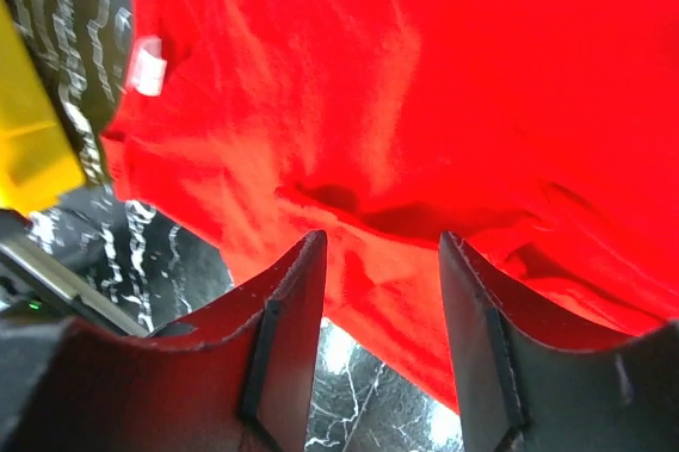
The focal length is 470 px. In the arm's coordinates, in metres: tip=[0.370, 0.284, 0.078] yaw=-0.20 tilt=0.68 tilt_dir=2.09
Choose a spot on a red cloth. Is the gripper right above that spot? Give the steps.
Red cloth: pixel (486, 63)
Spot straight below the gripper: (445, 181)
Gap right in the picture ≈ 0.014 m
Gap up in the picture ≈ 0.050 m
Picture right, in the arm's axes = (cos(yaw), sin(yaw)) = (cos(-0.20), sin(-0.20)) = (0.980, -0.199)
Picture up, in the arm's axes = (-sin(yaw), cos(yaw)) = (0.199, 0.980)
Move = gap right × picture right + gap up × picture up = 0.014 × (0.980, -0.199) + 0.050 × (0.199, 0.980) = (0.024, 0.046) m
New position = tip + move = (0.370, 0.284) + (0.024, 0.046) = (0.394, 0.330) m
Distance to move = √(0.024² + 0.046²) = 0.052 m
Lined up (within 0.02 m)? 0.052 ≥ 0.02, so no
